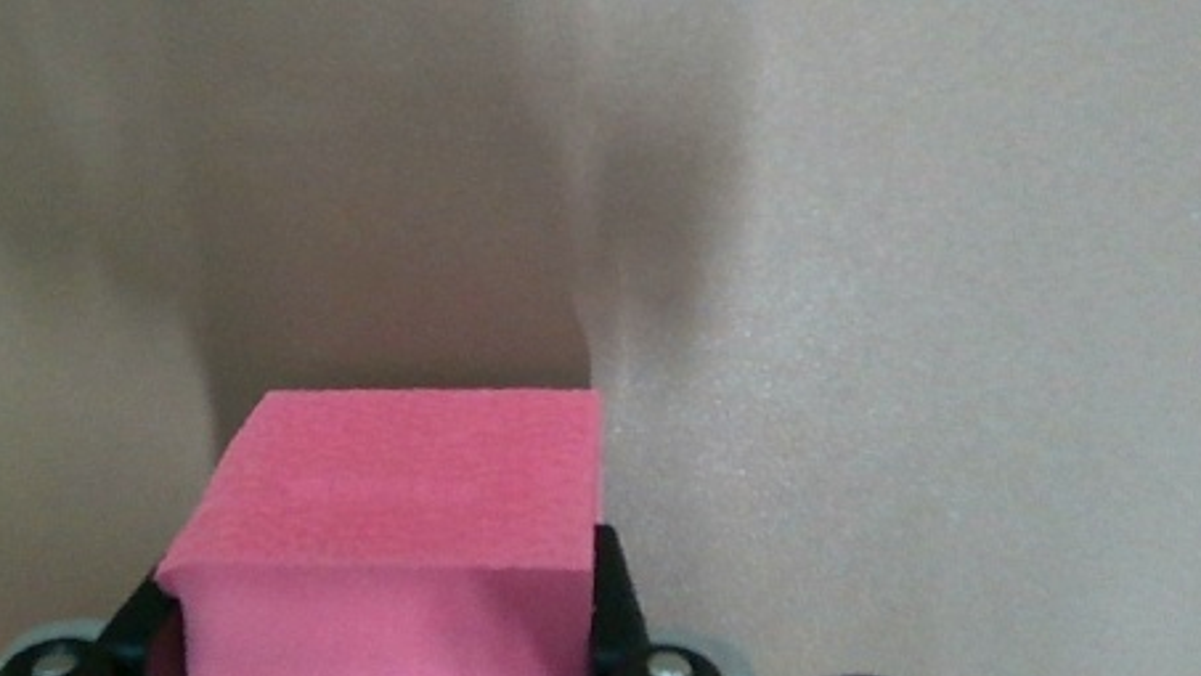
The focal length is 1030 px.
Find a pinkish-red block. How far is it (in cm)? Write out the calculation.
Position in the image: (377, 568)
Opposite edges: (186, 617), (589, 617)
Apparent size = 589 − 186 = 403 px
Real size ≈ 5.1 cm
Distance from the camera = focal length × real size ÷ apparent size = 1030 × 5.1 ÷ 403 = 13.0 cm
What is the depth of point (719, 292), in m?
0.18
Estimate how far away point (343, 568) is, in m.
0.13
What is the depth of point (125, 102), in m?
0.18
